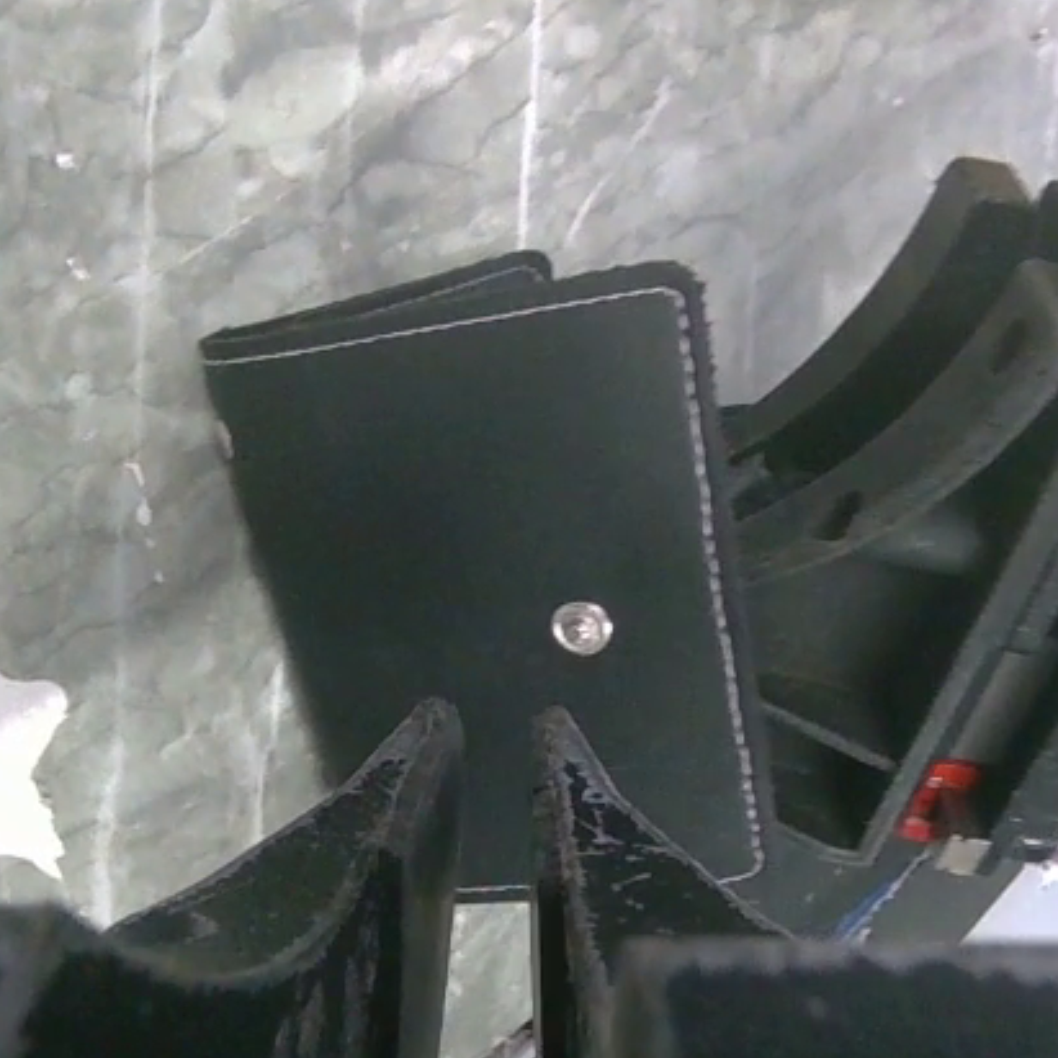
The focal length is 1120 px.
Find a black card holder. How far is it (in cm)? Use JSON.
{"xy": [472, 415], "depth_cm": 15.4}
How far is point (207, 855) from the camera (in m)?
0.198
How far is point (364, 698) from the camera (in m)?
0.175
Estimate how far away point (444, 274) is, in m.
0.209
